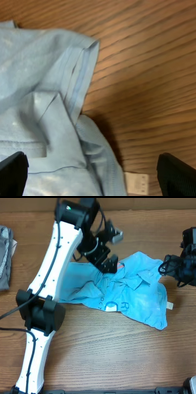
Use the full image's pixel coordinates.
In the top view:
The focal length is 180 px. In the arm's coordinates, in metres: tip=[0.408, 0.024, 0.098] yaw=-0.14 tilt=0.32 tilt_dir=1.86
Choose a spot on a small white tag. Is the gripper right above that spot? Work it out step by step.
Small white tag: at (137, 182)
Where the gripper would land: (105, 115)
Gap right in the image: about 0.038 m
Gap up in the image: about -0.078 m
Image right, in the arm's axes = (cos(yaw), sin(yaw)) = (cos(-0.14), sin(-0.14)) = (0.990, -0.140)
Image up, in the arm's axes = (-sin(yaw), cos(yaw)) = (0.140, 0.990)
Move = gap right * image right + gap up * image up = 0.038 * (0.990, -0.140) + (-0.078) * (0.140, 0.990) = (0.027, -0.083) m
Goal = tip + move = (0.408, 0.024) + (0.027, -0.083) = (0.435, -0.059) m
Distance to move = sqrt(0.027^2 + (-0.083)^2) = 0.087 m
Lined up (within 0.02 m)? 0.087 >= 0.02, so no
